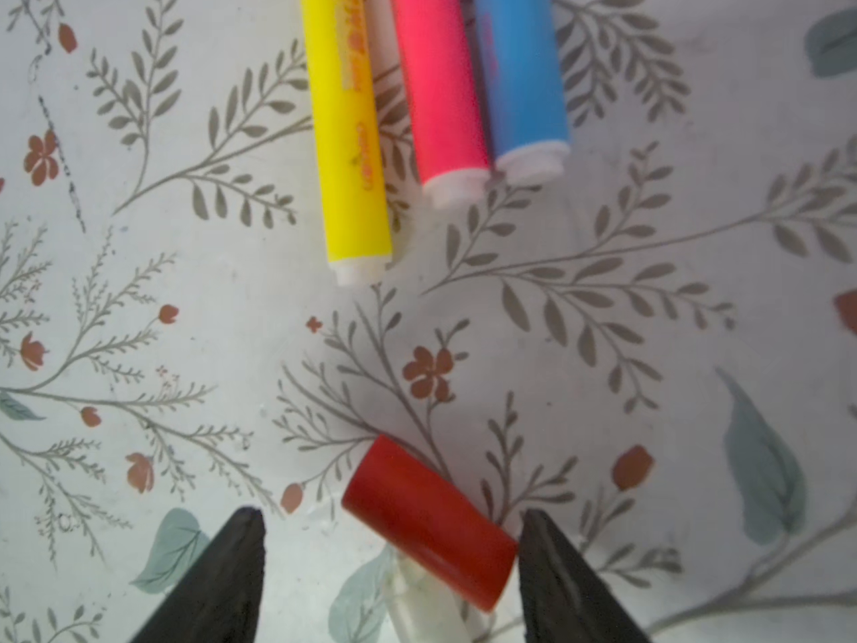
Q: Gripper vs the pink plastic pen @ (431, 41) in the camera picture: move up or move down to point straight at it?
A: Up
Q: What's the spacing between the jaw tips and the blue plastic pen @ (518, 25)?
A: About 101 mm
Q: Verify: TCP axis passes within 20 mm of the short red tubular plastic cap @ (431, 520). (Y/N)
A: Y
Q: Between the yellow plastic pen @ (352, 95) and the translucent plastic cap @ (438, 633), which sits closer to the tool tip?
A: The translucent plastic cap
Q: lateral offset of the pink plastic pen @ (431, 41) from the gripper fingers?
A: Right by 10 mm
Q: Along the approach axis only, how far from the fingertips to the pink plastic pen @ (431, 41)?
A: About 43 mm
Q: If I'm looking through this camera, how far away is the short red tubular plastic cap @ (431, 520)?
A: About 99 mm
